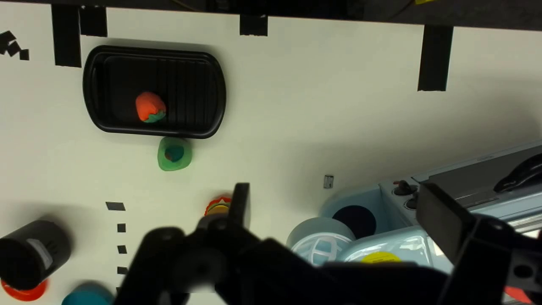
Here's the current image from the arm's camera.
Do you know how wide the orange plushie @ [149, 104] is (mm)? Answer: 47 mm or so.
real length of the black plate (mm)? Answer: 260 mm.
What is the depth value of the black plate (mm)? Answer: The black plate sits about 566 mm away.
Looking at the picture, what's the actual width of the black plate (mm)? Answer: It's about 153 mm across.
